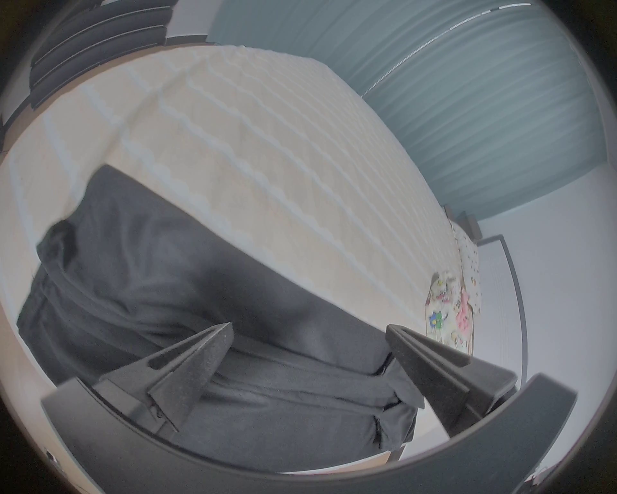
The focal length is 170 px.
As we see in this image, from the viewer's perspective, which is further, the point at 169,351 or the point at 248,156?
the point at 248,156

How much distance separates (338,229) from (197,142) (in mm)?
223

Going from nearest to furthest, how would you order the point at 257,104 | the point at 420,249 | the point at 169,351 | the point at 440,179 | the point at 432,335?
1. the point at 169,351
2. the point at 257,104
3. the point at 432,335
4. the point at 420,249
5. the point at 440,179

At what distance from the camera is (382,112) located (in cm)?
103.1

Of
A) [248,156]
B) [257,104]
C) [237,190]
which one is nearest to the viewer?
[237,190]

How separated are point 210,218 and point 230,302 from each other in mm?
81

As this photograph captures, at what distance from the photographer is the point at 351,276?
0.24m

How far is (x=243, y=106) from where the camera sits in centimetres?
21.0

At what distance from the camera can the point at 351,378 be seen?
17.3cm

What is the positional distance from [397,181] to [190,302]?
634 mm

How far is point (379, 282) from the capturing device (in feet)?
0.91

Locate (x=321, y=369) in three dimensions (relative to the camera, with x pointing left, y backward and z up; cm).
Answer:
(-1.6, -15.7, -13.4)

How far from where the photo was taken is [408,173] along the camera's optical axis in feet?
2.30

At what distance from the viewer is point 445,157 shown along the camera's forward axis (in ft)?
3.49

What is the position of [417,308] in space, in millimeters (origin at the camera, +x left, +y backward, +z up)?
(-269, -348, -150)

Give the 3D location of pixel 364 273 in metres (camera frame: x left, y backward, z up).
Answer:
(-0.091, -0.256, -0.043)

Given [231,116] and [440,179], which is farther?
[440,179]

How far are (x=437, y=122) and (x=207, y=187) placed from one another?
163.0cm

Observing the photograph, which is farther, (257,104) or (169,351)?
(257,104)

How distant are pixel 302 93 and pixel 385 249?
447 mm

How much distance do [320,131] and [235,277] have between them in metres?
0.34

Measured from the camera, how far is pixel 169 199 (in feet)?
0.41

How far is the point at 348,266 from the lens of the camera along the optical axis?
0.24 m
